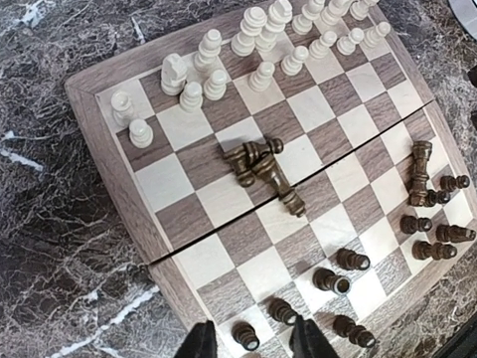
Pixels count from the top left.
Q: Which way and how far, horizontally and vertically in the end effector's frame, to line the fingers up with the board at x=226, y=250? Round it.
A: left by 0.02m and down by 0.06m
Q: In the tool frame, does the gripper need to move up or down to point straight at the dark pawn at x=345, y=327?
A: down
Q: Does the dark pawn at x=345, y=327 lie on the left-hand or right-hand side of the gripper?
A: right
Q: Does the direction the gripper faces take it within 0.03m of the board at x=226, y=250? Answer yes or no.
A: no
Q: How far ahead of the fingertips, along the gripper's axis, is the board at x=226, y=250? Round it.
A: 0.11m
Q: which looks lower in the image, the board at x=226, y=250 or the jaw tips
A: the jaw tips
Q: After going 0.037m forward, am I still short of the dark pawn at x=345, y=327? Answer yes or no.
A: yes
